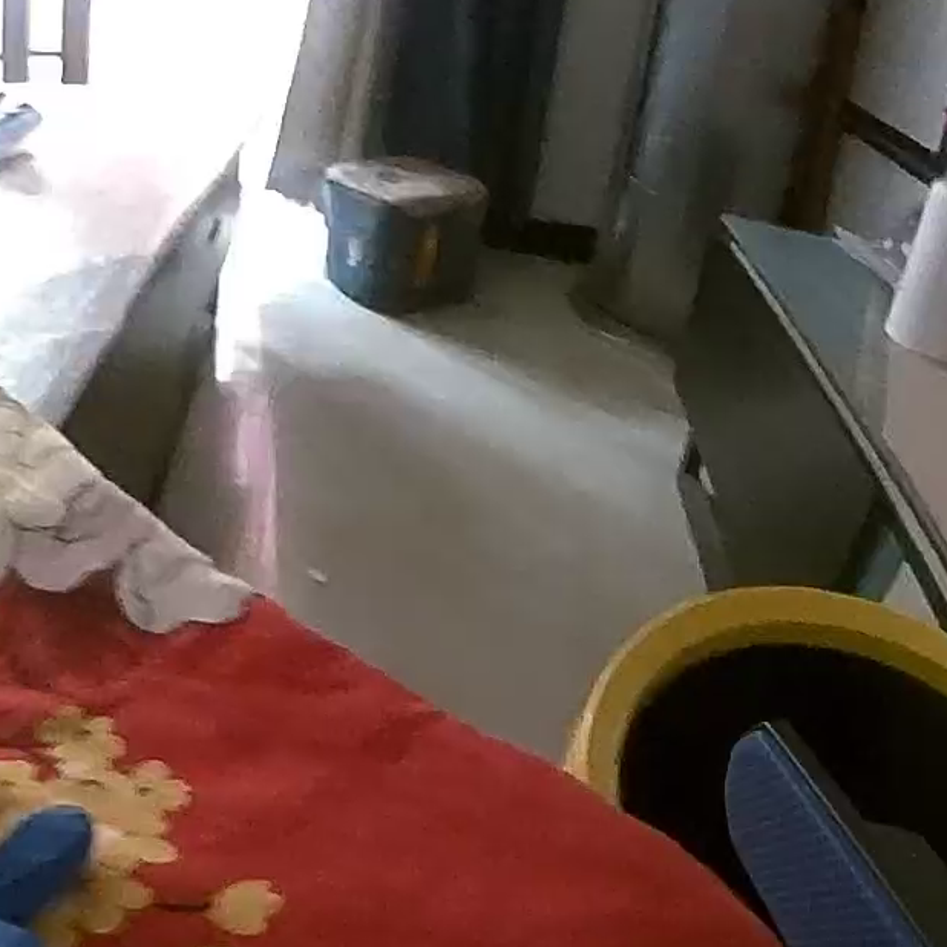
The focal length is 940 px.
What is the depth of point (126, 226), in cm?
100.3
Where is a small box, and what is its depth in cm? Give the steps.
Position in the image: (408, 233)
Opposite edges: (325, 237), (481, 237)
Apparent size = 481 - 325 = 156 px
Actual size: about 31.7 cm
Distance = focal length * actual size / apparent size = 940 * 31.7 / 156 = 191.0 cm
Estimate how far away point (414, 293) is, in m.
1.852
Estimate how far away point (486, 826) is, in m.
0.240
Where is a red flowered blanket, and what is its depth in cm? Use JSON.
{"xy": [362, 846], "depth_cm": 23.3}
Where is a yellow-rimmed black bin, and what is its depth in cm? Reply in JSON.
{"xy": [852, 647], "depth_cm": 42.1}
